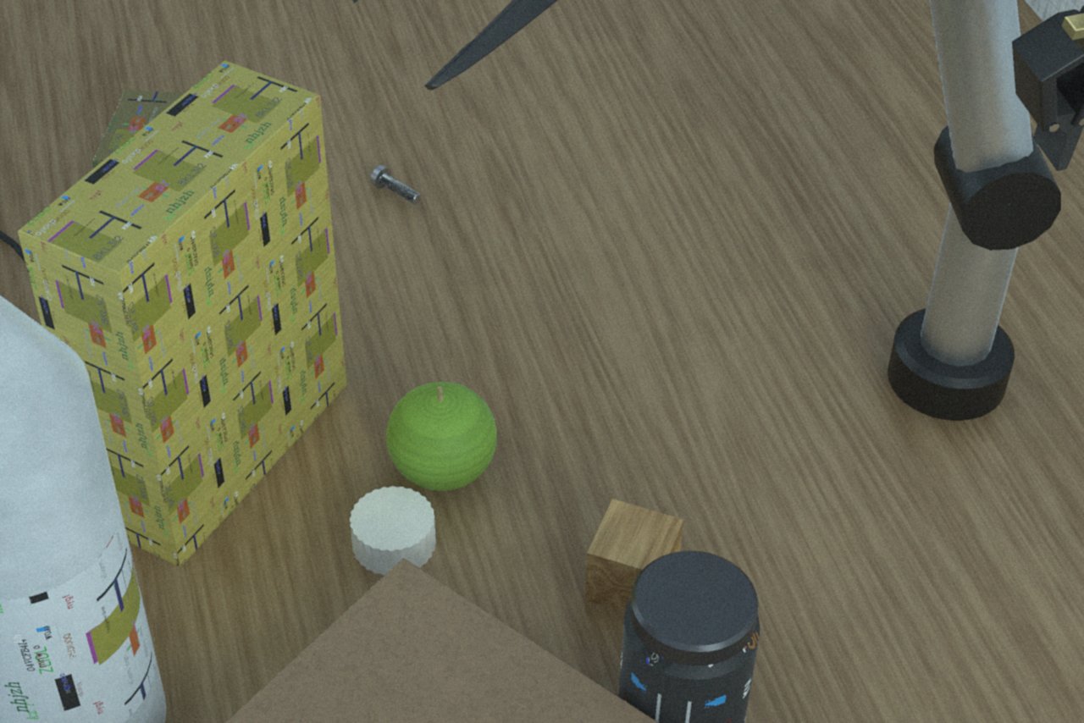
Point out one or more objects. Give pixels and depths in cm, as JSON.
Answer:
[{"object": "jar", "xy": [690, 640], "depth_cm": 80.8}, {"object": "block", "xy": [627, 550], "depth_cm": 91.9}]

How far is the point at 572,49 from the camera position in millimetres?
1315

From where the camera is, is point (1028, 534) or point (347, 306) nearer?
point (1028, 534)

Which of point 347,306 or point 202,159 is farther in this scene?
point 347,306

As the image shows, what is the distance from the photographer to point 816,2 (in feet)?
4.477

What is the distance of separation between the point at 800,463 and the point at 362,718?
0.319m

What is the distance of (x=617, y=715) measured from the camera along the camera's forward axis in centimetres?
83.9

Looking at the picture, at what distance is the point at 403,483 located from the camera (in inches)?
39.54

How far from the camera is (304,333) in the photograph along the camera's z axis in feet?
3.241

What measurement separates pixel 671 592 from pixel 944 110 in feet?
1.884

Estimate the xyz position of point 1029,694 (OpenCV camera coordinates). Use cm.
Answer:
(25.2, 17.2, 90.6)

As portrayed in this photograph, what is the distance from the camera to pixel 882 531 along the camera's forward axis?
984 mm

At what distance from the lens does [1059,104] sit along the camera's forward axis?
78.3 centimetres

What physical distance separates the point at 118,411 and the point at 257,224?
0.118m

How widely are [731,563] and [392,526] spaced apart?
206 millimetres

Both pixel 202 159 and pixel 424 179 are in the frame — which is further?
pixel 424 179

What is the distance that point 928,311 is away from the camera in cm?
102.4

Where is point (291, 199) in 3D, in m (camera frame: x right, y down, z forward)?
(-0.131, -0.085, 0.922)
